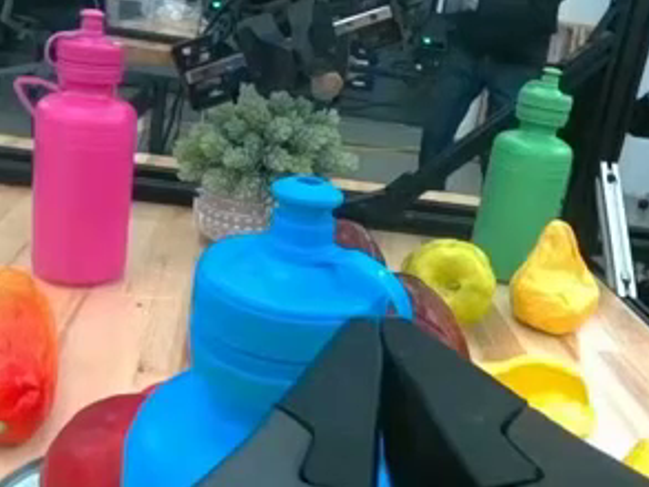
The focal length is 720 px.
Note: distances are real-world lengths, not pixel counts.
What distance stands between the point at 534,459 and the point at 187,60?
550 mm

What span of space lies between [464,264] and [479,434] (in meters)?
0.48

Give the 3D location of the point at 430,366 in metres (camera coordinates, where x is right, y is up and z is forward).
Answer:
(0.013, -0.015, 0.086)

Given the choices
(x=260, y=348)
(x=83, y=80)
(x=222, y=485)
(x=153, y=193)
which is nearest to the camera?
(x=222, y=485)

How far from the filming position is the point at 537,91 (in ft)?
2.24

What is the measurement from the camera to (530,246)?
681 millimetres

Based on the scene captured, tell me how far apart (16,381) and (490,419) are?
1.073ft

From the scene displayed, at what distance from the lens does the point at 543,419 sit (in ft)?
0.24

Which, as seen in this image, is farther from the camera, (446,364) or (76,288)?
(76,288)

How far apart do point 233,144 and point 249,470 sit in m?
0.56

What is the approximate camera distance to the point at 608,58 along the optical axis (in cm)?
72.7

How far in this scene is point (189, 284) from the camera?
1.781ft

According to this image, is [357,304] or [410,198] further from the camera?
[410,198]

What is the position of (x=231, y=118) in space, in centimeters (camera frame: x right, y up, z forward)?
(-7.9, 10.7, 60.8)

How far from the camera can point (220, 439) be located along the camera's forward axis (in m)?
0.13

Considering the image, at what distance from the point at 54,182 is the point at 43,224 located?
33mm

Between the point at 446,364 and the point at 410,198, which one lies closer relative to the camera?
the point at 446,364

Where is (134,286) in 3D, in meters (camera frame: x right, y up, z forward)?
(-0.139, -0.031, 0.524)

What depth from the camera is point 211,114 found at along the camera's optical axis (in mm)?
609

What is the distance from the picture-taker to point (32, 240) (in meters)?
0.53

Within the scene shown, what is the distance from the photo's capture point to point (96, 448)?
0.803 feet

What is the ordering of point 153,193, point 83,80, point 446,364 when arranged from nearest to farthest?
point 446,364 → point 83,80 → point 153,193

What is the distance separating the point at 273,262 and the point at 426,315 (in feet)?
1.02
